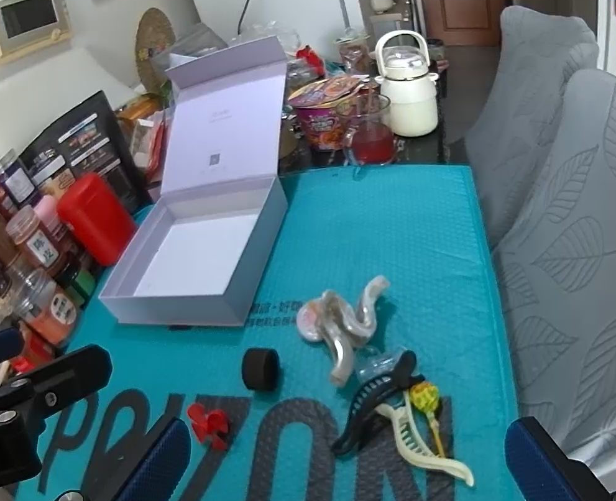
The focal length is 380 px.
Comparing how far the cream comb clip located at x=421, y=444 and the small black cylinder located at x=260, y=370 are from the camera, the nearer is the cream comb clip.
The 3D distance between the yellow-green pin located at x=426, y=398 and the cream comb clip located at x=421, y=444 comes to 4.2 centimeters.
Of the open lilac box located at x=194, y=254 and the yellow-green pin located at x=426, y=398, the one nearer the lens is the yellow-green pin.
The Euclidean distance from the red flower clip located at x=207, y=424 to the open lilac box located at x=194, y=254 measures 29.5 centimeters.
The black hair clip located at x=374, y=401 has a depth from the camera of 31.2 centimeters.
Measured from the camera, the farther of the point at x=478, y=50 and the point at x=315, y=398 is the point at x=478, y=50.
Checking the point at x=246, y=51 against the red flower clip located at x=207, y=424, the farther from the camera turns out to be the point at x=246, y=51.
